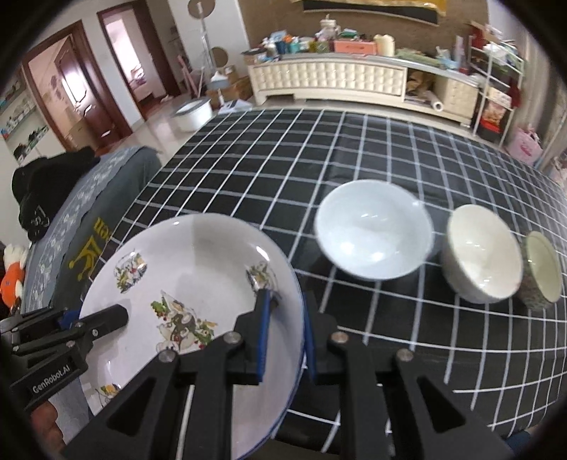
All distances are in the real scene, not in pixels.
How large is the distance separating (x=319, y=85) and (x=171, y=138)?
127.4 centimetres

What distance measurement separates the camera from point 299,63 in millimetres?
1146

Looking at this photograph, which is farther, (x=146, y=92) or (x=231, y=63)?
(x=146, y=92)

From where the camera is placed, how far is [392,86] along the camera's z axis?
42.84 inches

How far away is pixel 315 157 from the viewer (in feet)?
1.111

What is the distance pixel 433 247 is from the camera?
22.0cm

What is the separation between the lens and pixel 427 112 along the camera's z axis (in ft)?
3.696

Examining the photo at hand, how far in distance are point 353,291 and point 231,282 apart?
129mm

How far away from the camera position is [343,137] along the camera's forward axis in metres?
0.363

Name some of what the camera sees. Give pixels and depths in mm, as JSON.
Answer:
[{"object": "long cream cabinet", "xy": [330, 80], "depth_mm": 1207}]

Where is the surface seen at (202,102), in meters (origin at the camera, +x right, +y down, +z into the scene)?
(-0.623, -1.039, 1.307)

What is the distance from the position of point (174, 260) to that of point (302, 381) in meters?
0.155

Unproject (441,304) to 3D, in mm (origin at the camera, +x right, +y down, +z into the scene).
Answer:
(170, 70, 182)

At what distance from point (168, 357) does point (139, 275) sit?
12.3cm

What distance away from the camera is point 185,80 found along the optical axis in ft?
4.996

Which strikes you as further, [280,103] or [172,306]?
[280,103]

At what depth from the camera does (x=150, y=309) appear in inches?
5.58

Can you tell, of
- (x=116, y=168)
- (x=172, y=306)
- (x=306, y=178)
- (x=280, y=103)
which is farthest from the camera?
(x=280, y=103)
